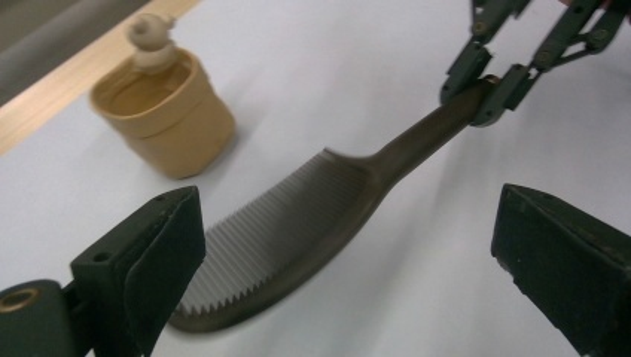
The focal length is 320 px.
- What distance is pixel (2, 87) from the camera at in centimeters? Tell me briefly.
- The depth is 125.2 centimeters.
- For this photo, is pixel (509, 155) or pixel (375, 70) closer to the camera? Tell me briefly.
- Pixel (509, 155), I think.
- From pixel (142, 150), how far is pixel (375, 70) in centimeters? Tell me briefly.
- About 22.8 centimeters, straight-line.
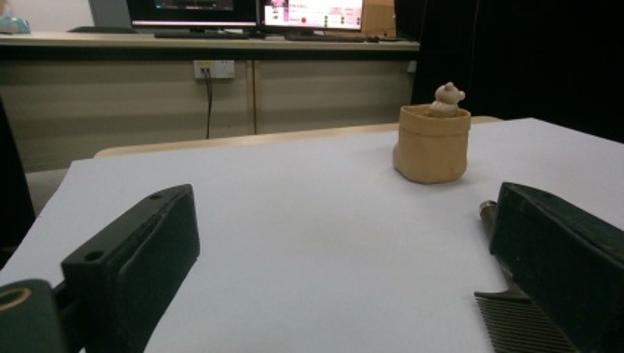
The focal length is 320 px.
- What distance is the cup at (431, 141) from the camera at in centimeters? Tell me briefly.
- The depth is 34.0 centimeters.
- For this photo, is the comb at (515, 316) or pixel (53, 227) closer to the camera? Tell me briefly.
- The comb at (515, 316), I think.
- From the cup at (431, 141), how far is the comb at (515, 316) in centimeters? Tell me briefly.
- About 18.9 centimeters, straight-line.
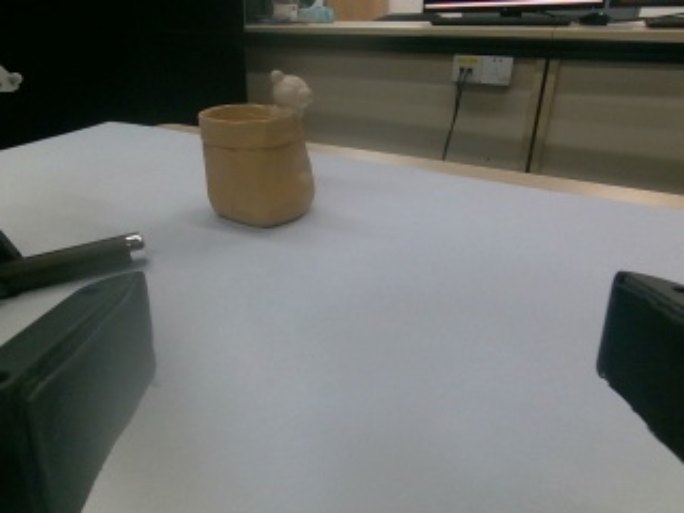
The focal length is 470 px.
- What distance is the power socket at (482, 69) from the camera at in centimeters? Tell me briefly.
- The depth is 135.9 centimeters.
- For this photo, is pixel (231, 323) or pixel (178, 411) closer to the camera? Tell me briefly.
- Pixel (178, 411), I think.
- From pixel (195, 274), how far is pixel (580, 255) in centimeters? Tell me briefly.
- About 24.8 centimeters, straight-line.
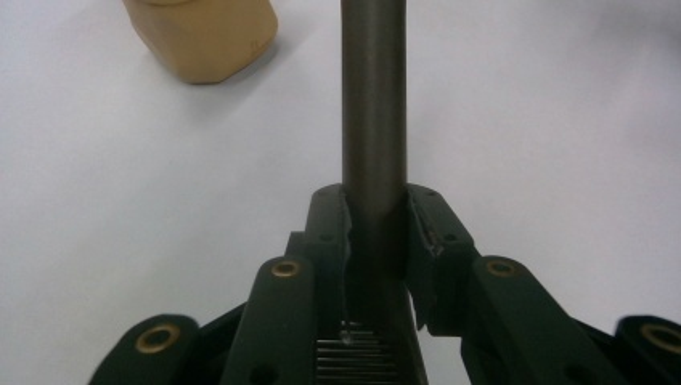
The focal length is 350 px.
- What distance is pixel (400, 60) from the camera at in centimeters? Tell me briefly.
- The depth is 8.1 centimeters.
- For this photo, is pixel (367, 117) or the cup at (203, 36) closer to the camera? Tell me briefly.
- Pixel (367, 117), I think.
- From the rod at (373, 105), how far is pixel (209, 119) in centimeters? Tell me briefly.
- About 15.9 centimeters, straight-line.
